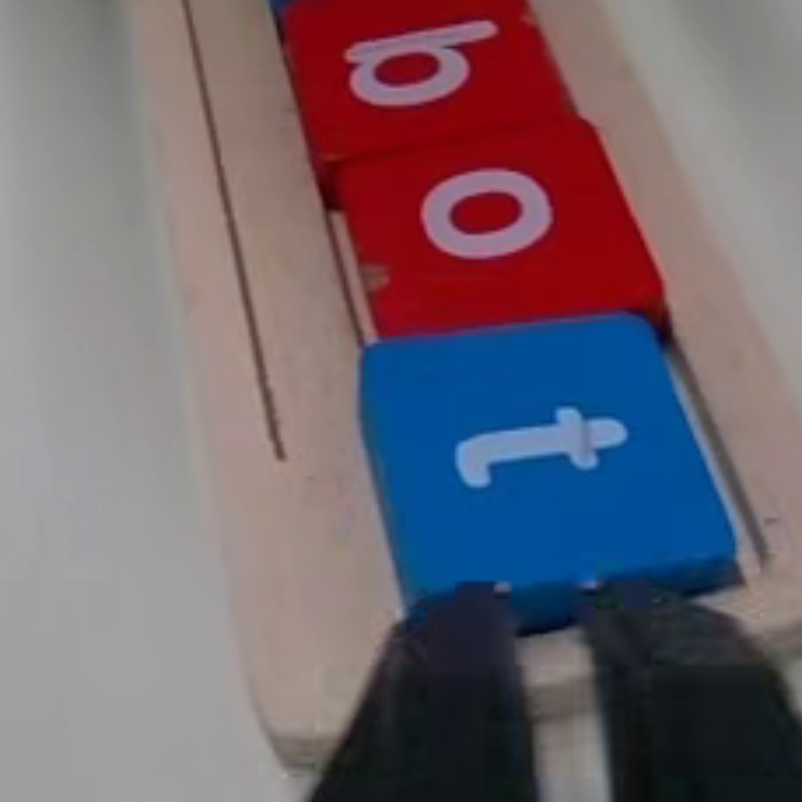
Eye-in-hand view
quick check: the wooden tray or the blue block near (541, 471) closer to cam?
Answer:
the blue block
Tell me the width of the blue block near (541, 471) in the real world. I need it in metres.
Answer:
approx. 0.028 metres
